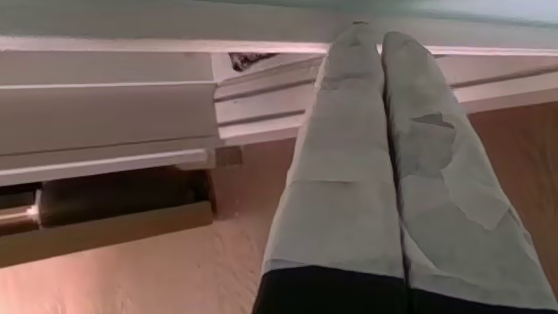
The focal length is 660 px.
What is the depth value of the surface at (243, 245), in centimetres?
The depth is 122.5 cm.
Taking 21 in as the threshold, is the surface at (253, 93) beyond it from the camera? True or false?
True.
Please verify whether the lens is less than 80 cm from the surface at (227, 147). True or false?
False.
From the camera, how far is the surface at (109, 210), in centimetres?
The depth is 121.9 cm.
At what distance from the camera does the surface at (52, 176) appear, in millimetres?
Looks like 977 mm.
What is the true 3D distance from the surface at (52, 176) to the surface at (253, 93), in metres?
I'd say 0.326 m.
